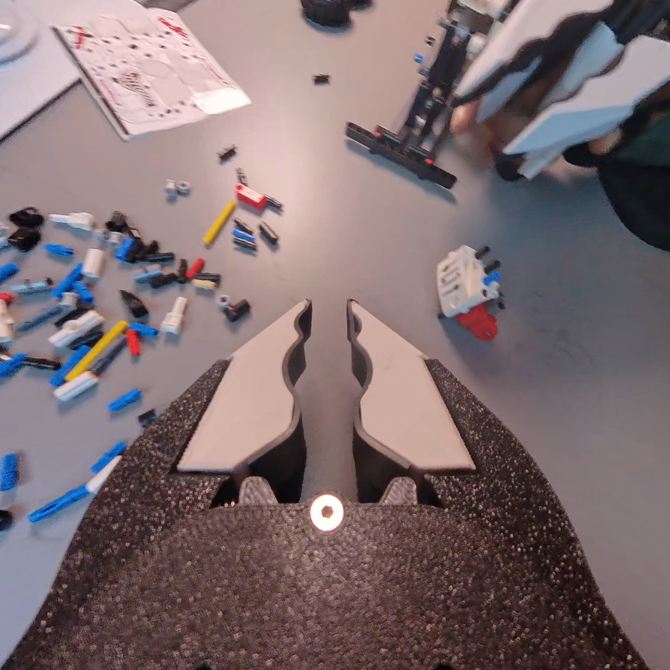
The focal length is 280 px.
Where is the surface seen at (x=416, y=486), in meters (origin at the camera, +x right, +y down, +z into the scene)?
(0.018, 0.034, 0.063)

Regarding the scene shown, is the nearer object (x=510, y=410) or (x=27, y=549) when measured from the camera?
(x=27, y=549)

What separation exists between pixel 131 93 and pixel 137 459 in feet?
0.952

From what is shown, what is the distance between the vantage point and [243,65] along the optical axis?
0.257 m

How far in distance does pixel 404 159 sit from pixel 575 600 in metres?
0.268

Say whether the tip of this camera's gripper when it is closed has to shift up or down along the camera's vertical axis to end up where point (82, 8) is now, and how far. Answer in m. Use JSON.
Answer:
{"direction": "up", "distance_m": 0.267}

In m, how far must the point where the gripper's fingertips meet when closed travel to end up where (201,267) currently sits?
0.098

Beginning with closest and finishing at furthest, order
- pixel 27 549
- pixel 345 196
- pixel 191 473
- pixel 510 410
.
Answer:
pixel 191 473 < pixel 27 549 < pixel 510 410 < pixel 345 196

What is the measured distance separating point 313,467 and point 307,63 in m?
0.356

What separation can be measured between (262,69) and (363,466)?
13.45 inches

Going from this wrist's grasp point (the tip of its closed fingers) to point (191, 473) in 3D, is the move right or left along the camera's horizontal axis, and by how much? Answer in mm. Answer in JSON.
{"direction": "left", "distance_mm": 32}

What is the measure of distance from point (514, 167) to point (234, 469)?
12.43 inches

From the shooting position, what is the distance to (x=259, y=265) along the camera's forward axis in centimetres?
19.2

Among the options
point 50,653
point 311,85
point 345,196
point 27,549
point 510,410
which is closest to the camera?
point 50,653

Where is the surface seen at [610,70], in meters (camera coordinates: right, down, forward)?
(0.136, -0.131, 0.139)

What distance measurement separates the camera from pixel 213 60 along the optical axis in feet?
0.828

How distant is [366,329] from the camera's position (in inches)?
4.44

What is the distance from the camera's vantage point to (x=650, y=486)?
0.179 metres

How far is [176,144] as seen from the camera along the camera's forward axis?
0.705 feet

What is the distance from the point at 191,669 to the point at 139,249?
0.665 ft

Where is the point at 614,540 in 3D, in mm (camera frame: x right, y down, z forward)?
(163, 120, 164)

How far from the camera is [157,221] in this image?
0.626 ft

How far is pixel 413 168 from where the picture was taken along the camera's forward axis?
0.776ft

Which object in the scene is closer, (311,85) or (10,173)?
(10,173)

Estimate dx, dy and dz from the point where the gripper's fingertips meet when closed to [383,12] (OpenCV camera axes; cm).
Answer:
(5.5, -35.5, 16.9)

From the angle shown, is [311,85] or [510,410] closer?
[510,410]

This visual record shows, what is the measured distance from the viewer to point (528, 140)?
13.6cm
